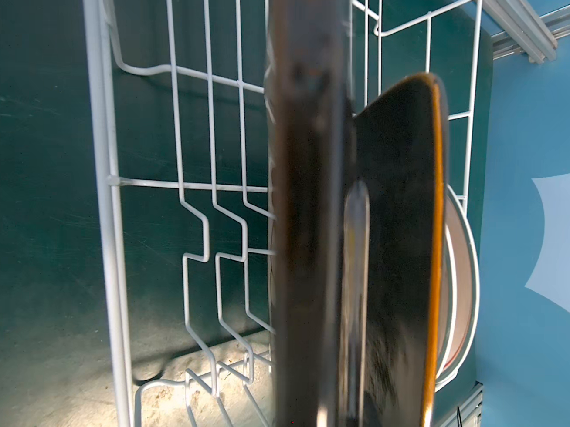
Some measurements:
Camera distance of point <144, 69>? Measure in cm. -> Estimated at 23.6cm.
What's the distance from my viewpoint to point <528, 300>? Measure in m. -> Close to 0.537m.
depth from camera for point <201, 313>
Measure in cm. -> It's roughly 26.4cm from the lens.
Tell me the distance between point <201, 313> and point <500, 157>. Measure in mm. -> I get 658mm.
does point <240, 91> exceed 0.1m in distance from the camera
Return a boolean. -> True
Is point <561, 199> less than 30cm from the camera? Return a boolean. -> False
